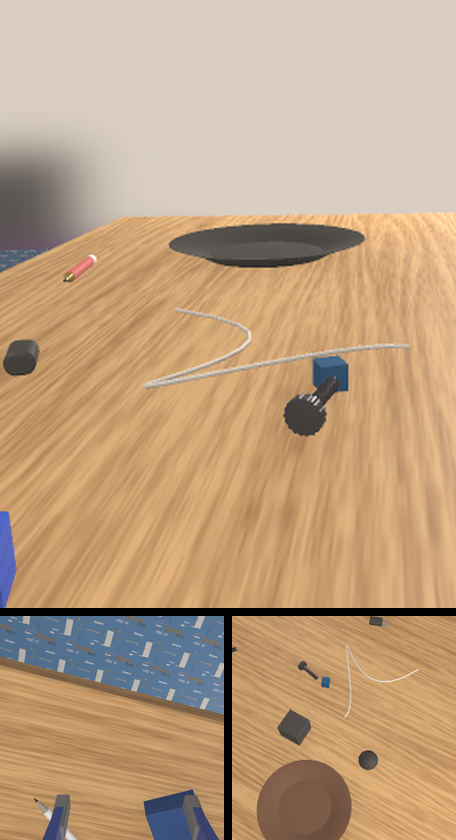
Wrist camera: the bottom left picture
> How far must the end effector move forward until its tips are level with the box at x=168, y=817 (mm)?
About 105 millimetres.
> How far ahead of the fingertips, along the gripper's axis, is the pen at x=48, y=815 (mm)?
About 119 millimetres, forward only.
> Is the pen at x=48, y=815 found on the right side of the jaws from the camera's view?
no
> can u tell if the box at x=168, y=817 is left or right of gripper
Right for the box at x=168, y=817.
